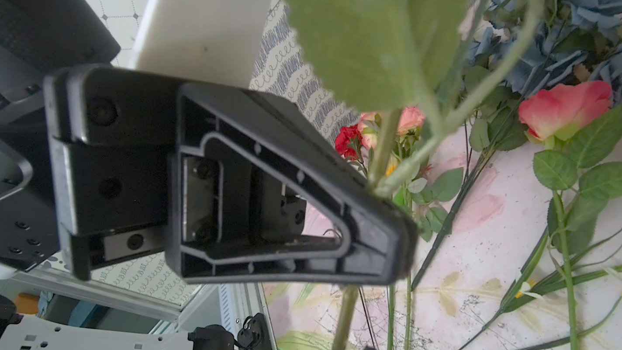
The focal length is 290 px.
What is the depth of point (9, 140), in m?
0.148
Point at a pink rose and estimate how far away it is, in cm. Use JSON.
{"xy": [560, 110], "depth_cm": 30.4}
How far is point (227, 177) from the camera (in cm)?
9.9
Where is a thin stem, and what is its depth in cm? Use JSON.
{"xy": [557, 199], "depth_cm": 30.1}
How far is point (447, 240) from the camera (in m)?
0.384
